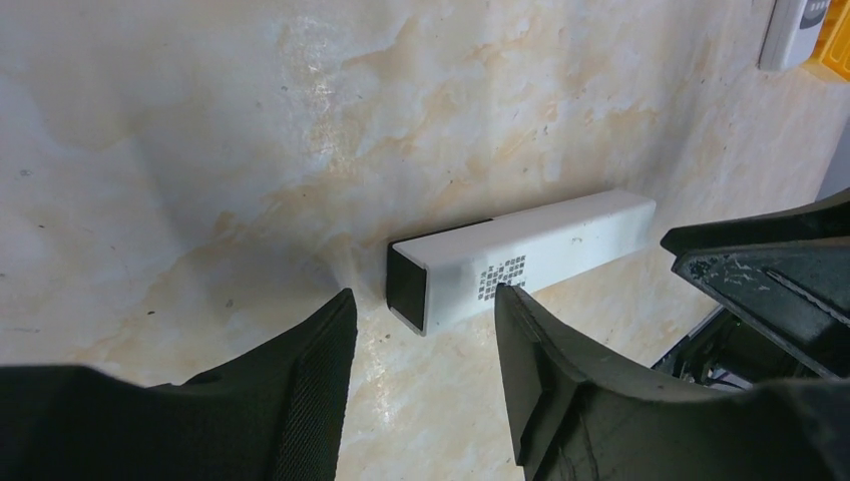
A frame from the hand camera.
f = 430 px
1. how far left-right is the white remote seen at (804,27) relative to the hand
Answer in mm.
Right by 248mm.
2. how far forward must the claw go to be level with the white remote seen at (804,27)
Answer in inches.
8.4in.
